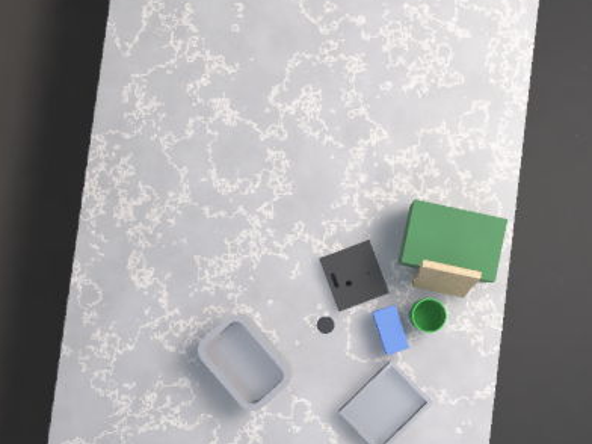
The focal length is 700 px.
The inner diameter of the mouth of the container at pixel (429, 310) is 3.8 centimeters.
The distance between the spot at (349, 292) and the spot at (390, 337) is 7.7 centimeters.
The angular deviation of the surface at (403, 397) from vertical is 90°.
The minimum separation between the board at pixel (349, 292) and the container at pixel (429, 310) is 3.3 centimeters.
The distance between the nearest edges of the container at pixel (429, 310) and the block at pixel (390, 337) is 1.3 centimeters.
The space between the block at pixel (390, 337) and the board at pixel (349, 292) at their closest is 1.5 centimeters.
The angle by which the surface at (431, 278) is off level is 75°.
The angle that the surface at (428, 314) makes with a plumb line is 90°.
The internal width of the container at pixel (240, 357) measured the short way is 5.7 centimeters.
